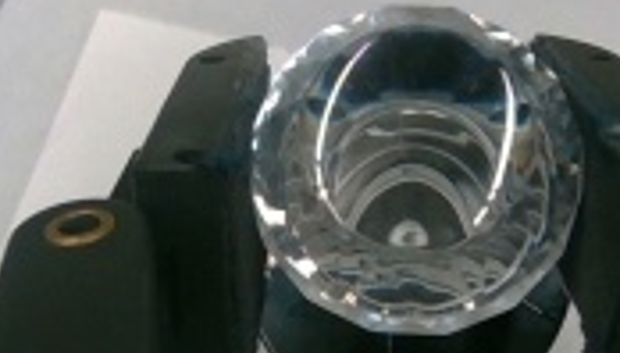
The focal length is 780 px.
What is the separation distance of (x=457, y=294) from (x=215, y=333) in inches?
1.09

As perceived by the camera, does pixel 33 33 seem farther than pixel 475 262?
Yes

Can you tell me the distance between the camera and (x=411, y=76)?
0.10 metres

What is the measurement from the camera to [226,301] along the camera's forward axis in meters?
0.09

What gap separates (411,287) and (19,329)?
4.2 cm

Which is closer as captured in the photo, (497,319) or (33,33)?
(497,319)

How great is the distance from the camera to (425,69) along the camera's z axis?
98mm

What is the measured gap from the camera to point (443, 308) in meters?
0.09

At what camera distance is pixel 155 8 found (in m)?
0.18

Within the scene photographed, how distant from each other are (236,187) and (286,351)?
0.03 m

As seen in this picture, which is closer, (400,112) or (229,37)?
(400,112)

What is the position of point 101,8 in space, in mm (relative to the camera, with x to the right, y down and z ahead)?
(-48, -39, 180)

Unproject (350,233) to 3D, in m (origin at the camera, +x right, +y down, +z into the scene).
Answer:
(0.005, 0.007, 0.092)

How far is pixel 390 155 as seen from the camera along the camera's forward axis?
0.10 metres

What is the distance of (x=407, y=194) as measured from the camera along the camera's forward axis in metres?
0.10

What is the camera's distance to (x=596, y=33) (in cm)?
17.2

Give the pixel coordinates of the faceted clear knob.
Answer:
(418, 169)

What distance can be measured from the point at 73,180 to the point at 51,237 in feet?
0.29
